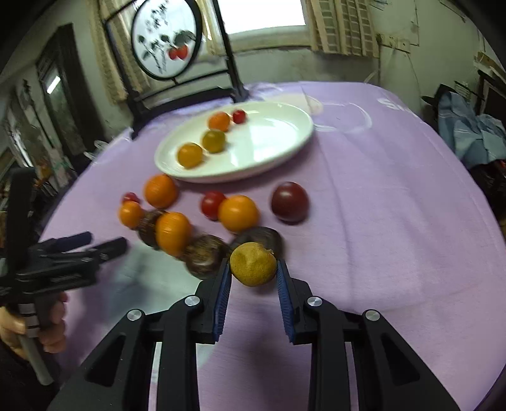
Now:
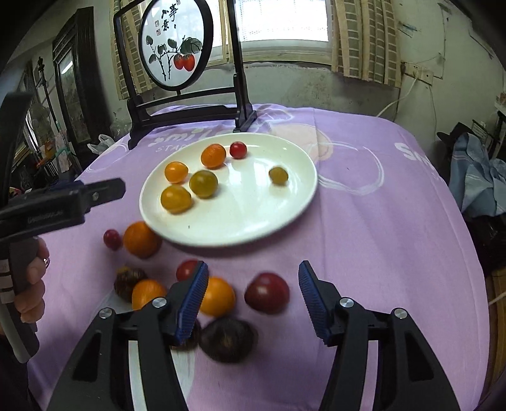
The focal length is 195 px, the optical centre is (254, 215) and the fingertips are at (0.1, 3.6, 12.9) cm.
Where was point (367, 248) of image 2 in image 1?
[366, 167]
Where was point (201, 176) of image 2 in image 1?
[212, 133]
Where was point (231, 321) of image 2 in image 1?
[257, 229]
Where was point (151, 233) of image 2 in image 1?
[171, 181]
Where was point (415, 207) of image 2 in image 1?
[404, 140]
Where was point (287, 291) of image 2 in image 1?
[306, 195]
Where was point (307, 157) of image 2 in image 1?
[301, 111]
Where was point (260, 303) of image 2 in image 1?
[284, 206]
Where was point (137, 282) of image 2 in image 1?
[160, 215]
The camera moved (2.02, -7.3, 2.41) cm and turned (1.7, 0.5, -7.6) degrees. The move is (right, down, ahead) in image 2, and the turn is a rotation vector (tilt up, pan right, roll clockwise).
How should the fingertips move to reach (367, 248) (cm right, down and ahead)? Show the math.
Same point in image 1: (366, 167)
Lens distortion: too large to triangulate
Depth ~ 19.3 cm
Right of the camera ~ 12.9 cm
Down from the camera ~ 3.8 cm
Offset = (right, down, depth) - fingertips = (12.9, 3.8, 19.3) - (0.1, 3.6, 12.9) = (12.8, 0.2, 6.4) cm
Would closing now pinch that exact spot? no
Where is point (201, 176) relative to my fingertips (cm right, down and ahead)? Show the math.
Same point in image 1: (212, 133)
Lens distortion: too large to triangulate
Depth ~ 25.2 cm
Right of the camera ~ -7.1 cm
Down from the camera ~ -5.3 cm
Offset = (right, down, depth) - fingertips = (-7.1, -5.3, 25.2) - (0.1, 3.6, 12.9) = (-7.2, -8.9, 12.3) cm
Would closing now pinch that exact spot? no
